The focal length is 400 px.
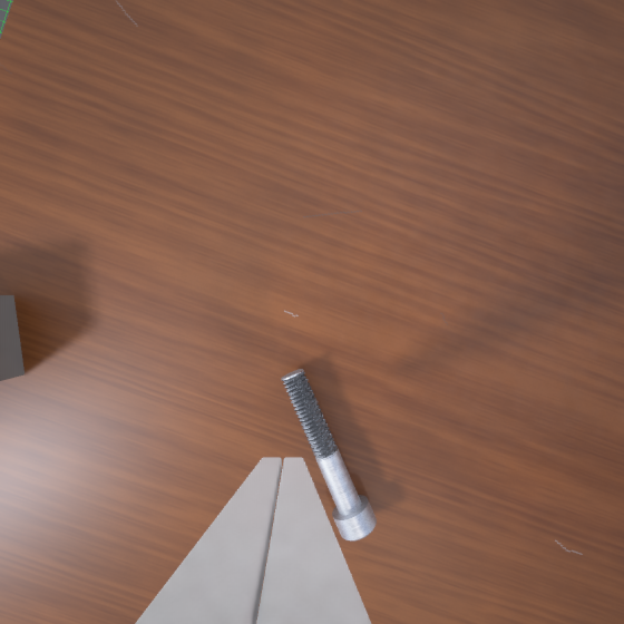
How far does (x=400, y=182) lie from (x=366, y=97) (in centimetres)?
4.4

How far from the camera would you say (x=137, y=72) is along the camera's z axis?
0.192 metres

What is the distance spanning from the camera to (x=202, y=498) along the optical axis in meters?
0.198

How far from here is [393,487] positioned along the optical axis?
198mm

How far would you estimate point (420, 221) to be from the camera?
195 millimetres

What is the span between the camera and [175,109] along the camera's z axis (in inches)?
7.57

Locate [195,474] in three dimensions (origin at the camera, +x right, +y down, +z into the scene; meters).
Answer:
(-0.058, 0.081, 0.197)

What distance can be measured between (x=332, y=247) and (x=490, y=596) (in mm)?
193

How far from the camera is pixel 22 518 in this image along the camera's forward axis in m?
0.197

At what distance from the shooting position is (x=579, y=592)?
20.0cm

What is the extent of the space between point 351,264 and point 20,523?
20.9cm

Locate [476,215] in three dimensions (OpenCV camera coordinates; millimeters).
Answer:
(81, -48, 195)

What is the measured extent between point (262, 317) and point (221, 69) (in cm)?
12.2

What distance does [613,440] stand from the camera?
0.651 feet

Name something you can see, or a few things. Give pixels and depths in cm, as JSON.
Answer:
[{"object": "bolt", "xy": [349, 505], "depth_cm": 18.3}]
